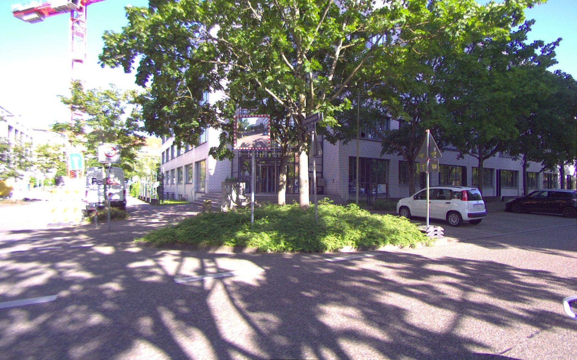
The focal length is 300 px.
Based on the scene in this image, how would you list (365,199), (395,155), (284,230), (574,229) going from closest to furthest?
(284,230) → (574,229) → (365,199) → (395,155)

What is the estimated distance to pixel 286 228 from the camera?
7.56 m

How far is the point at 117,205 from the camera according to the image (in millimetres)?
14901

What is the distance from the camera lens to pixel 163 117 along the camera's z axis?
524 inches

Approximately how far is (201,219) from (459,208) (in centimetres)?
953

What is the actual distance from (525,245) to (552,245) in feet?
2.33

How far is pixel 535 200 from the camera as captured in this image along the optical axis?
17.2 meters

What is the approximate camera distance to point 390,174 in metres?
25.3

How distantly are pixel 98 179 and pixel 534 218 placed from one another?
22.4 metres

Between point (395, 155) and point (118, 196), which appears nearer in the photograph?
point (118, 196)

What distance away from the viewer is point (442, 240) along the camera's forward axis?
8.19m

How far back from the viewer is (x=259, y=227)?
25.2 feet

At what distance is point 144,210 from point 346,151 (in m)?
14.5

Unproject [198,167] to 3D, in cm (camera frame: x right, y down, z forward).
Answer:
(-944, -145, 3032)

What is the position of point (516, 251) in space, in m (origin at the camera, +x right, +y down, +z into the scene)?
(5.18, 1.54, 6.80)

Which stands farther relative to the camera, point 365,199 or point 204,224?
point 365,199

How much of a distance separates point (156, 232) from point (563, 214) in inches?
788

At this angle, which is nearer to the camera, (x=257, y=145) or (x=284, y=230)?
(x=284, y=230)

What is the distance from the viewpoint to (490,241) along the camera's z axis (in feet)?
26.3

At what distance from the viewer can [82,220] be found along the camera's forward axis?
1280cm

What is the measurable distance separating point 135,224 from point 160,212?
437cm

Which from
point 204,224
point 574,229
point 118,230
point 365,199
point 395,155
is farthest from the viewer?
point 395,155

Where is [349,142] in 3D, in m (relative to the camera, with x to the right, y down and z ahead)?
(4.61, -2.93, 23.00)
